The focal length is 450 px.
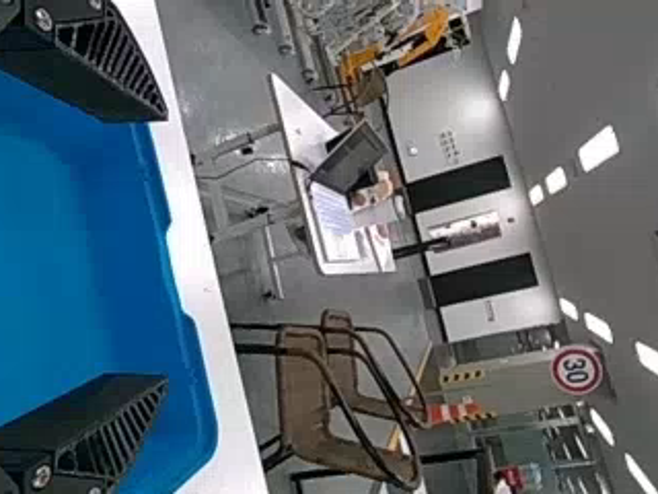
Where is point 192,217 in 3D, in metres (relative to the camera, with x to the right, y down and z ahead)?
(-0.176, -0.039, 0.577)

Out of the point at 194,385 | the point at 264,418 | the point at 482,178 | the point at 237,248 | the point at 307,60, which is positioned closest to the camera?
the point at 194,385

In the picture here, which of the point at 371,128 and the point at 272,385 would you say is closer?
the point at 371,128

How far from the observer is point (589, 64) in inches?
175.67

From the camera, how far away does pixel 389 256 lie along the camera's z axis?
2206 mm

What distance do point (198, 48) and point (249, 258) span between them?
4.167 ft

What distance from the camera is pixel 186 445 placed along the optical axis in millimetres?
371

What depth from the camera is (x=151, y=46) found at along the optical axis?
0.589 m

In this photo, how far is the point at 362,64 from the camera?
6350mm

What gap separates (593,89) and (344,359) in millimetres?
4258

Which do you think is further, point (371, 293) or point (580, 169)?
point (580, 169)

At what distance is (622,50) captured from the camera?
3739 millimetres

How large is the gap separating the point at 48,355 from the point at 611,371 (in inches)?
318.64

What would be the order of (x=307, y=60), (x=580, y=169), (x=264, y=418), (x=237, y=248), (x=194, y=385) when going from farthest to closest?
(x=580, y=169)
(x=307, y=60)
(x=237, y=248)
(x=264, y=418)
(x=194, y=385)

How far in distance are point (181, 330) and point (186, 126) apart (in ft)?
6.737

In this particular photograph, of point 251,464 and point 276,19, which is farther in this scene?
point 276,19

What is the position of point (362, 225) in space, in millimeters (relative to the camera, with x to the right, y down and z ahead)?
(131, -84, 1733)

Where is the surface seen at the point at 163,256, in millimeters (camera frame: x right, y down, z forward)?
(-147, 8, 396)

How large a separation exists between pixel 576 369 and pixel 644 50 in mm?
2932

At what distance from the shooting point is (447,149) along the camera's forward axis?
8194 millimetres

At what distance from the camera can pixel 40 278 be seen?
14.20 inches

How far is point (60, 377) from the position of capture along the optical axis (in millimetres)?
353

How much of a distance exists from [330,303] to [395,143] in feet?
18.149
